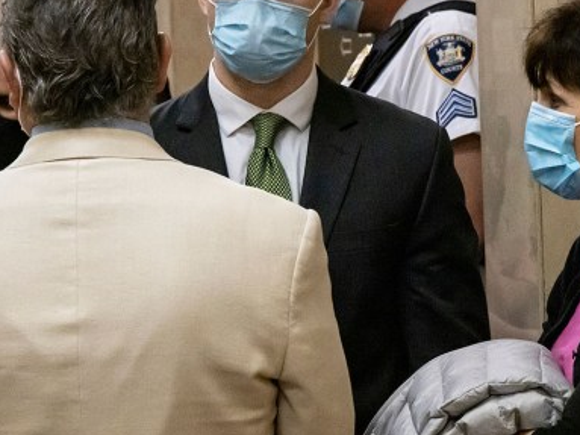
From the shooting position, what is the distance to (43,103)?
2049 millimetres

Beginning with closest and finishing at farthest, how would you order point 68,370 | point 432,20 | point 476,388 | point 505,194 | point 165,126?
point 68,370, point 476,388, point 165,126, point 505,194, point 432,20

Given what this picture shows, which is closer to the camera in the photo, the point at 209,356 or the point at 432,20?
the point at 209,356

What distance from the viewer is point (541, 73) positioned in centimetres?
265

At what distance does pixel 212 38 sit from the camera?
9.52 ft

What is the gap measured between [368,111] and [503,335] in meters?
0.86

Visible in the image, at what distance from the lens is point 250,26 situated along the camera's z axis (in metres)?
2.85

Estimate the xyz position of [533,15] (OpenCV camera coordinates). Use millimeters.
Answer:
(446, -368, 3285)

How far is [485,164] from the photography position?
3.66 metres

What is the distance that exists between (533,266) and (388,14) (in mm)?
1222

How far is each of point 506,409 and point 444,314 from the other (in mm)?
319

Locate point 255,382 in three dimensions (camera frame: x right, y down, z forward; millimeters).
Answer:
(-40, 187, 2019)

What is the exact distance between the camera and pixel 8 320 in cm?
198

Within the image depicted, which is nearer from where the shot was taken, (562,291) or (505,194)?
(562,291)

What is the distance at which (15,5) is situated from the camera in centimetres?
207

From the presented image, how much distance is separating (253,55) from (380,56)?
135 centimetres

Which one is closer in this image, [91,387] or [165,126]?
[91,387]

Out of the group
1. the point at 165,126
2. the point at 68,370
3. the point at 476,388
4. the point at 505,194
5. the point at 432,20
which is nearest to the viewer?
the point at 68,370

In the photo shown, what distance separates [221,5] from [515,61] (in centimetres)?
74

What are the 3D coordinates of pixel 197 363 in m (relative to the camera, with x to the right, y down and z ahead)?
(-0.10, 0.16, 1.98)

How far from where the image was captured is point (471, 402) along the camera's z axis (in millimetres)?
2486

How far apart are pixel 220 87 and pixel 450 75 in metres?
1.19

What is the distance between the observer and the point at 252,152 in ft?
9.44
